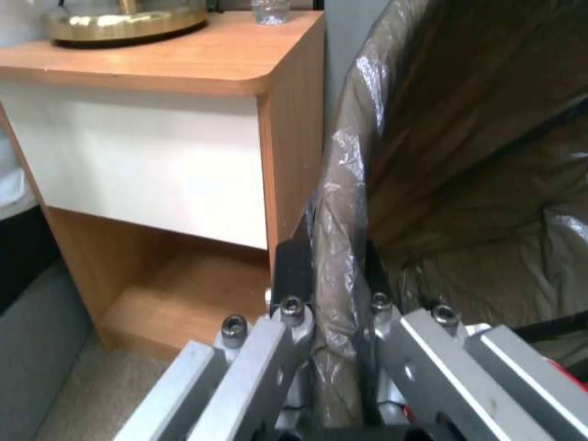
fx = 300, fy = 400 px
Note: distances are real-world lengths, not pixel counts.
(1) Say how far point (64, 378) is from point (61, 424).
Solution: 6.5 centimeters.
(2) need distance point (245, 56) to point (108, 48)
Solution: 19.0 centimeters.
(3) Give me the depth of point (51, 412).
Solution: 52.5 centimeters.
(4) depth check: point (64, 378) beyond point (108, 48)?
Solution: Yes.
